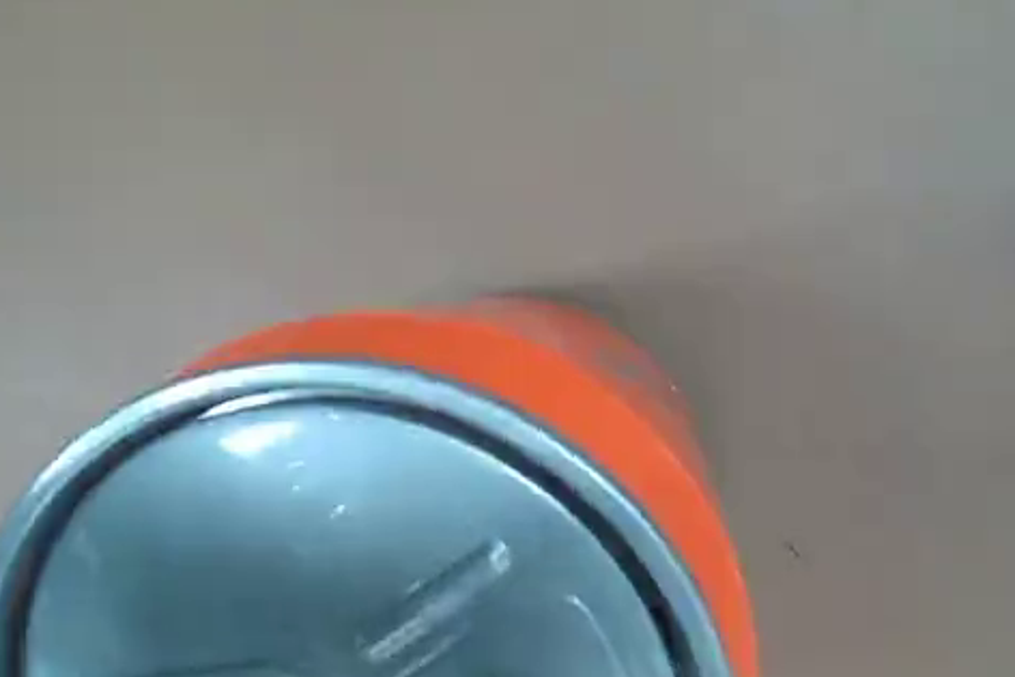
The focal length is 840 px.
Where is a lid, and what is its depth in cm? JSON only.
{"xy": [297, 583], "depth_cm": 15.7}
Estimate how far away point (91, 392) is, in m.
0.381
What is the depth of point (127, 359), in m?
0.375
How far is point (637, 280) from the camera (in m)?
0.340
